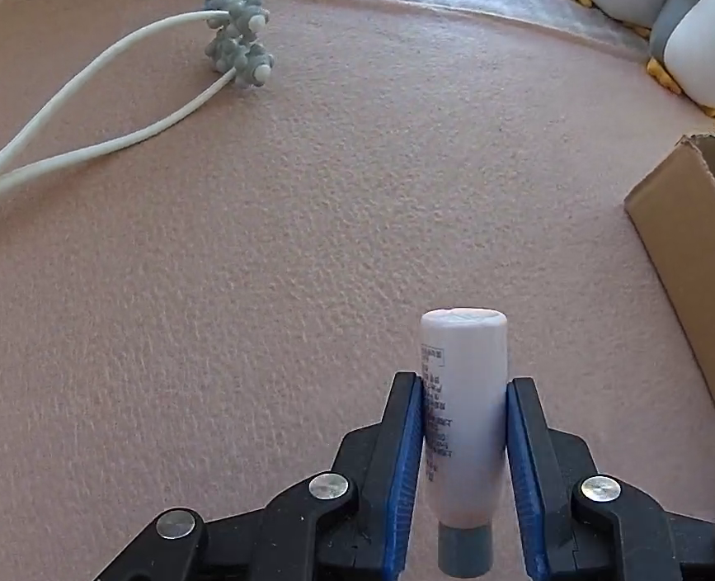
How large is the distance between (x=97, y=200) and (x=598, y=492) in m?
0.21

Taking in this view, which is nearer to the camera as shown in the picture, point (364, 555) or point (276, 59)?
point (364, 555)

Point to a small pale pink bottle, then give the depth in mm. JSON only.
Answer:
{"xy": [463, 419], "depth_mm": 108}

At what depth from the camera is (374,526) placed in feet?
0.25

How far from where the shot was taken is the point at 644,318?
239mm

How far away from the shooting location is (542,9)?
1.234 feet

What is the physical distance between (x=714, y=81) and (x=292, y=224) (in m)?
0.39

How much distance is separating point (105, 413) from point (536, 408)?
144mm

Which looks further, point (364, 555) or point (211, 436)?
point (211, 436)

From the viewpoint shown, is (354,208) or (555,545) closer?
(555,545)

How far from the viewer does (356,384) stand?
0.19 meters

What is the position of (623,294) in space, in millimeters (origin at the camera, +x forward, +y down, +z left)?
(243, 3, -140)

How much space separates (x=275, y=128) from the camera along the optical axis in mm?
237

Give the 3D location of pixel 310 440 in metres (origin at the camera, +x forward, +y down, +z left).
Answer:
(0.177, 0.053, 0.018)

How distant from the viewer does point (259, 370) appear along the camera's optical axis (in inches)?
7.26

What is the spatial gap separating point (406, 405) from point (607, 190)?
0.778 ft

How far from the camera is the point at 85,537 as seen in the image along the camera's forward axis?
0.14m

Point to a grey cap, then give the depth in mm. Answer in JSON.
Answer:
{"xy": [463, 551], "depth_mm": 103}

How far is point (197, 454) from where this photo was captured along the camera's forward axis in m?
0.17
